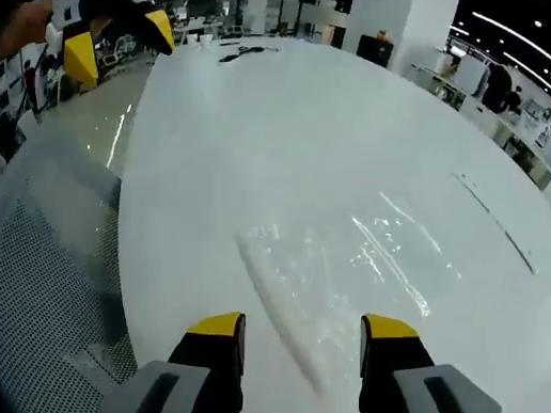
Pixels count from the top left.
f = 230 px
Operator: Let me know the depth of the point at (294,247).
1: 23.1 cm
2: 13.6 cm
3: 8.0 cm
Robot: 1
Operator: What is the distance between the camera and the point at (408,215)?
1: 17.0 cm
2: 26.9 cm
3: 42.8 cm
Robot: 2
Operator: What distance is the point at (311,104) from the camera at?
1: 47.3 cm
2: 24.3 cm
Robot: 1
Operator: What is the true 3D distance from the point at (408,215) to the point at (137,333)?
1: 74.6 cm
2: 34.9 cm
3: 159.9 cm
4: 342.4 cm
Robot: 2
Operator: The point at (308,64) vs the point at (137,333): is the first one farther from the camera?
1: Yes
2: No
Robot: 1
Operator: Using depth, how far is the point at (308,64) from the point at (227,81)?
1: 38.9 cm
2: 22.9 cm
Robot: 1
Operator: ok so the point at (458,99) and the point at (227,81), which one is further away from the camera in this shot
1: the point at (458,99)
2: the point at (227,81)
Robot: 1
